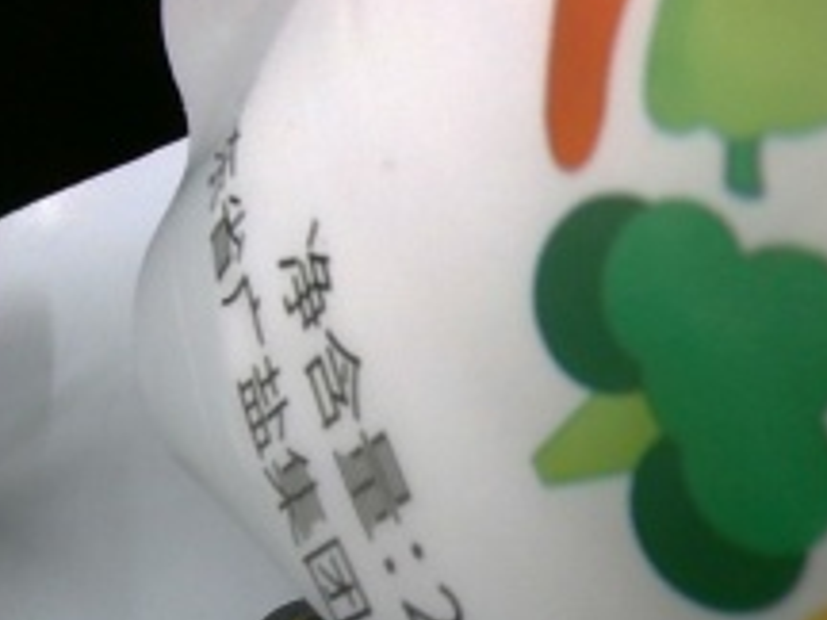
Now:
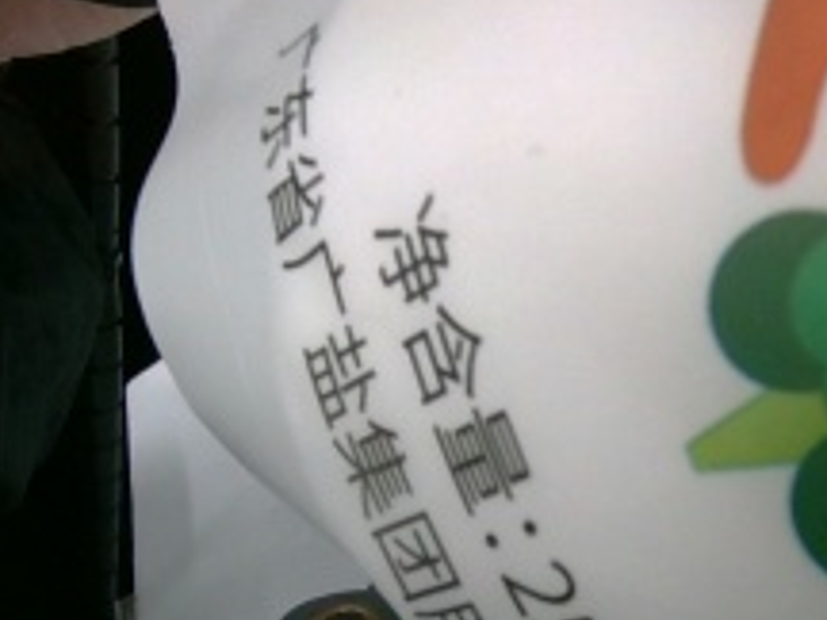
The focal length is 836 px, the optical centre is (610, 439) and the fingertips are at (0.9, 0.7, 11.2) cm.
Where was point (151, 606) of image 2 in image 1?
out of view
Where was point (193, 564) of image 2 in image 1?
[46, 427]
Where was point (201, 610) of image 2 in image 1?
[49, 482]
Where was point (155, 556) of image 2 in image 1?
[1, 416]
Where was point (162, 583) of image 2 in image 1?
[7, 445]
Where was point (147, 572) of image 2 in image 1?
out of view
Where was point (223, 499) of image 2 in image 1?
[90, 363]
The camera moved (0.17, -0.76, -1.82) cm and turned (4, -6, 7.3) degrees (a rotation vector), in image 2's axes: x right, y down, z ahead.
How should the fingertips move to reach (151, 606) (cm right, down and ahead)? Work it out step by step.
Match in image 1: out of view, so can't triangulate
Depth by eye: about 25.8 cm
Right of the camera = (x - centre x) * depth / focal length = (151 - 610) * 25.8 / 836 = -14.2 cm
Down from the camera = (y - centre y) * depth / focal length = (606 - 439) * 25.8 / 836 = 5.2 cm
Offset = (right, down, depth) - fingertips = (-14.2, 5.2, 25.8) - (0.9, 0.7, 11.2) = (-15.1, 4.5, 14.6) cm
Would the fingertips close on that exact spot? no
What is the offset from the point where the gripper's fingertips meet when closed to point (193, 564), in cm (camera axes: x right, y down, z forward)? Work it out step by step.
Match in image 1: (46, 427)
Lens distortion: small, but the shift is too small to rely on once the turn is undone
Depth by eye: about 26.2 cm
Right of the camera: about -13.2 cm
Down from the camera: about 4.0 cm
Offset = (right, down, depth) - fingertips = (-13.2, 4.0, 26.2) - (0.9, 0.7, 11.2) = (-14.1, 3.3, 15.0) cm
Would the fingertips close on that exact spot? no
